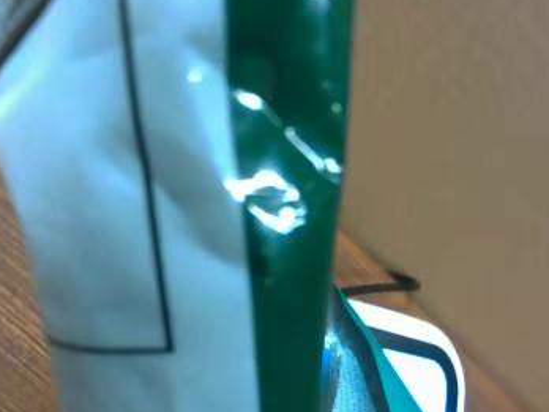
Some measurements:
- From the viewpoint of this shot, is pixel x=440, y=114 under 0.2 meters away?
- no
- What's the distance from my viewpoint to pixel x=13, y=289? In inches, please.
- 7.8 inches
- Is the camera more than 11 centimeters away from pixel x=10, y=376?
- yes
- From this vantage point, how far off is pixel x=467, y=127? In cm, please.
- 26.2 centimeters
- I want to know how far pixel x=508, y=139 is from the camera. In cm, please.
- 25.7 centimeters
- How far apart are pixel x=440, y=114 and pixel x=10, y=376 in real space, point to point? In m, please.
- 0.226 meters
